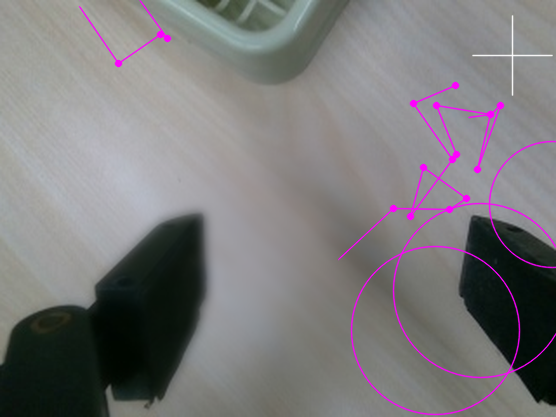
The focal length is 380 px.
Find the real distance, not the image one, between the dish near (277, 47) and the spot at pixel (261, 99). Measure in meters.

around 0.034 meters

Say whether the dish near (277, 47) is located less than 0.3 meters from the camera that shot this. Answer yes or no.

yes

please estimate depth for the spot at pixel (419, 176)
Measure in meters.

around 0.156 meters

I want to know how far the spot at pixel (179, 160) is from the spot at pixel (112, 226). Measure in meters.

around 0.044 meters

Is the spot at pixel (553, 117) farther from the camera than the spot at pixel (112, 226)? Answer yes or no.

no

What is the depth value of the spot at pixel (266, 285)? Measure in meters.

around 0.168 meters

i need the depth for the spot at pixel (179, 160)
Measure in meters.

around 0.169 meters

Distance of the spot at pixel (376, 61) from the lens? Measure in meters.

around 0.155 meters

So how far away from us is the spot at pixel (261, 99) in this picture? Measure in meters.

around 0.163 meters

